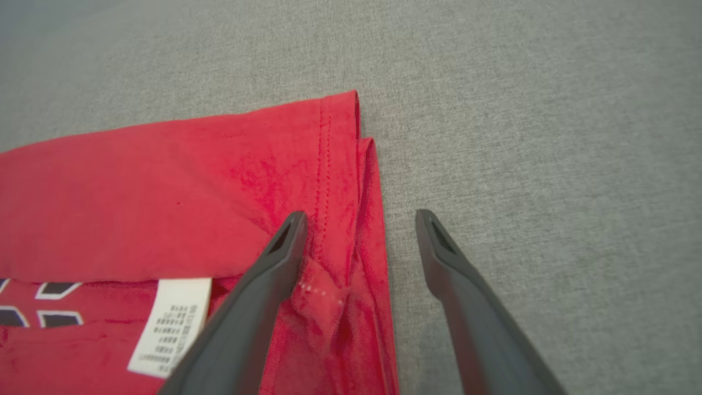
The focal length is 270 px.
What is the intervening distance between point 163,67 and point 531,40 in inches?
9.29

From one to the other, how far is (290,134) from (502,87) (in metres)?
0.107

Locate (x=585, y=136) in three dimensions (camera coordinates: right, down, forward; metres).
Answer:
(0.105, -0.026, 0.117)

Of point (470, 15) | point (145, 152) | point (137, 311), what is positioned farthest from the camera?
point (470, 15)

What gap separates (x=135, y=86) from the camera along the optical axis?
7.23 inches

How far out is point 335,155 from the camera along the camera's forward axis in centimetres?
11.7

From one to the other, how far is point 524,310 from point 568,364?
0.021 metres

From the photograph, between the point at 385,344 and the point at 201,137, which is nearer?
the point at 385,344

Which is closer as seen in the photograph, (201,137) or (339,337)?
(339,337)

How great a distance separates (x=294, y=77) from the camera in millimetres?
159

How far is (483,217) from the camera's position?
11.1 cm

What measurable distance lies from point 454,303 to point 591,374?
6.5 centimetres

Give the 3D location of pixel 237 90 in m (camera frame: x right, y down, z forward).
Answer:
(-0.068, -0.063, 0.162)

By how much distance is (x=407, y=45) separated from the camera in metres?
0.156

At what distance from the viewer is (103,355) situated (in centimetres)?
10.9

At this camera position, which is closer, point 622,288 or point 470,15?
point 622,288

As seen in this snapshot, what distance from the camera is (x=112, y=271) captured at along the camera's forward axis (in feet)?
0.382

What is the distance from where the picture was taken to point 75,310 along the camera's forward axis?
0.119m

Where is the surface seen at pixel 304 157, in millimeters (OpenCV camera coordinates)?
(-20, -17, 121)

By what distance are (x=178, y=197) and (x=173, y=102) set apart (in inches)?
3.20

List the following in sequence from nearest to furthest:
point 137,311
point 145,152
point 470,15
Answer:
point 137,311 → point 145,152 → point 470,15

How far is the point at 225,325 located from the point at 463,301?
0.058 metres

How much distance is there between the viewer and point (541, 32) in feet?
0.478
